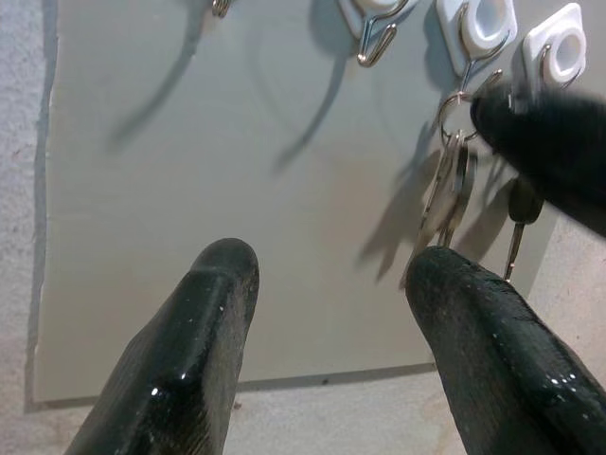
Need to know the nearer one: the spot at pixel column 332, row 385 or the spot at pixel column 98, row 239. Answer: Closer: the spot at pixel column 98, row 239
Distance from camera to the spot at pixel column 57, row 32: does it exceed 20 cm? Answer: No
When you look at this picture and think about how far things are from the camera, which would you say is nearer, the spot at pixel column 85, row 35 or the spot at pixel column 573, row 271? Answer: The spot at pixel column 85, row 35 is nearer the lens.
